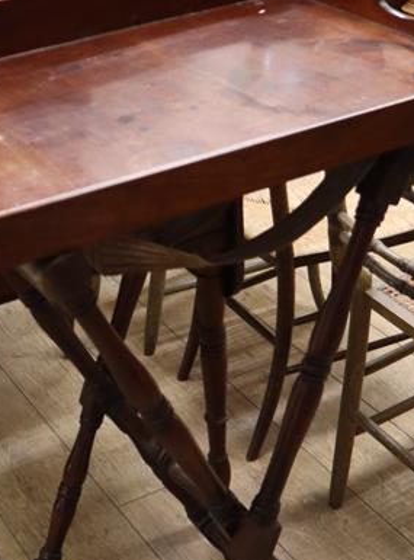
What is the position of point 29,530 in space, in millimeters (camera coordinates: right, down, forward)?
(-339, 478, 2074)

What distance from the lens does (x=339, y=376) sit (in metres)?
2.45

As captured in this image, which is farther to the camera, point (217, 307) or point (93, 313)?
point (217, 307)

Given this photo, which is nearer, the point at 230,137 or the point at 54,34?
the point at 230,137

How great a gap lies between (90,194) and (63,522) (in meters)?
0.79

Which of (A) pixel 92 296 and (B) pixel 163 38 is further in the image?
(B) pixel 163 38

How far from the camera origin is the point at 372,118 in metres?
1.19

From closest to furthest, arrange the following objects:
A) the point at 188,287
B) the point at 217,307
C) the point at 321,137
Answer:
the point at 321,137 → the point at 217,307 → the point at 188,287

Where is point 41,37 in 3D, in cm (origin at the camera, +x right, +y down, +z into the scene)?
(-22, -33, 150)

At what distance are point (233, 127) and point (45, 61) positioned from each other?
34 cm

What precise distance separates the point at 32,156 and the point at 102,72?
0.24m

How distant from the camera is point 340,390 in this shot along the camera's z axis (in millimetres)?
2407

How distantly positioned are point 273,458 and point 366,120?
0.46m

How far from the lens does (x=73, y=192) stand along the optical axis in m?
1.05

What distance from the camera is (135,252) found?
4.07 feet

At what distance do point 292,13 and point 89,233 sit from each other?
65 cm

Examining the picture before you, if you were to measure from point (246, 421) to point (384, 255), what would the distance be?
2.23 ft

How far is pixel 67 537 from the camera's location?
205 centimetres

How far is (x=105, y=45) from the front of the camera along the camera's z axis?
1.50 metres

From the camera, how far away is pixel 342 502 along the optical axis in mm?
2074

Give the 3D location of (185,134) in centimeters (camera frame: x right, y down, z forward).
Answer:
(-2, -16, 125)

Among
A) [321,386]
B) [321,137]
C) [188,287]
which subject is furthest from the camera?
[188,287]

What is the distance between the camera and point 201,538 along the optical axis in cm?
204
